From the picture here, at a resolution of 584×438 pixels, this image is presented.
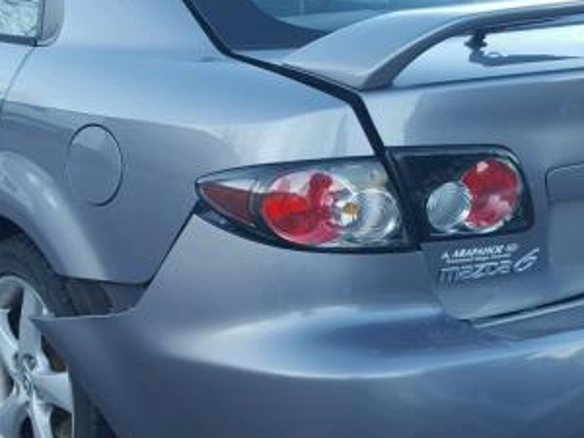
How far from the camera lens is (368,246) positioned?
2580mm

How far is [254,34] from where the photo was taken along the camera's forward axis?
2977 mm

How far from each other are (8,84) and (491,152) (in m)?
1.27

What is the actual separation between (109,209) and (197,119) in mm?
301

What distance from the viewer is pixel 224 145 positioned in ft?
8.72

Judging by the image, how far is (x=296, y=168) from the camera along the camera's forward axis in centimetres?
258

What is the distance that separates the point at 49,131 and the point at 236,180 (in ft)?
2.10

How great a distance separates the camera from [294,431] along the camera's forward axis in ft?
8.51

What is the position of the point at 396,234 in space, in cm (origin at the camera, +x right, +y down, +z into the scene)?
(20, 3, 259)

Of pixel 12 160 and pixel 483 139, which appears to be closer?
pixel 483 139

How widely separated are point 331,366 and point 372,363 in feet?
0.25

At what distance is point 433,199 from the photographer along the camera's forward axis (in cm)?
260

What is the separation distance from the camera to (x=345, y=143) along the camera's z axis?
8.41 ft

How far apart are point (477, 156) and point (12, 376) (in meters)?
1.45

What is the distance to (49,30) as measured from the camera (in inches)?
129

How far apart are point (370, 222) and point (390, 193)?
2.6 inches

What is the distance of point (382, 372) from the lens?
8.32 feet

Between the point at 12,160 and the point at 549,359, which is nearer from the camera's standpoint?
the point at 549,359

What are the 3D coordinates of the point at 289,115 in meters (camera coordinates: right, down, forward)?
(-0.01, -0.20, 2.60)

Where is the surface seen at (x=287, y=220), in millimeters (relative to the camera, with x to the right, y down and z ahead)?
(-9, 4, 2590)
